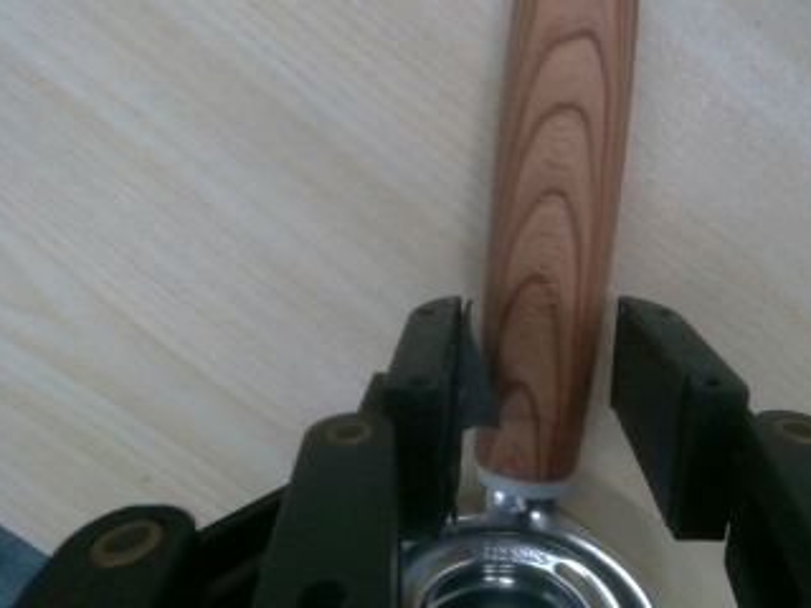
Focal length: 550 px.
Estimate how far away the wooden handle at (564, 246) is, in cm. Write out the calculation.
True span ≈ 1.9 cm
Opposite edges: (490, 240), (611, 251)
Span in pixels = √((611 − 490)² + (251 − 240)²) = 121 px
Distance from the camera = focal length × true span / span in pixels = 550 × 1.9 / 121 = 8.6 cm
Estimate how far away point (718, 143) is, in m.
0.11
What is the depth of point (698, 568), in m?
0.14
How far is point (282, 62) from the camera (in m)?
0.11
